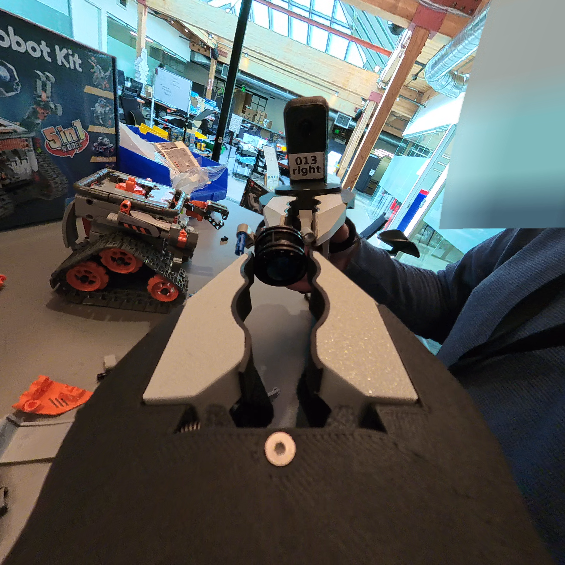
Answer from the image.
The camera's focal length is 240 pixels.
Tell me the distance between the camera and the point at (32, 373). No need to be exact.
The estimated depth of the point at (32, 373) from the camera is 20 centimeters.
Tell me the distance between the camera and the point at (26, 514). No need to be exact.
The estimated depth of the point at (26, 514) from the camera is 14 centimeters.
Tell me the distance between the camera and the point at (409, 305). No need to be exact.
The estimated depth of the point at (409, 305) from the camera is 38 centimeters.
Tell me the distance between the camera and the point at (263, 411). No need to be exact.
The estimated depth of the point at (263, 411) from the camera is 23 centimeters.
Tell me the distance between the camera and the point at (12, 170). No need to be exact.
The estimated depth of the point at (12, 170) from the camera is 29 centimeters.
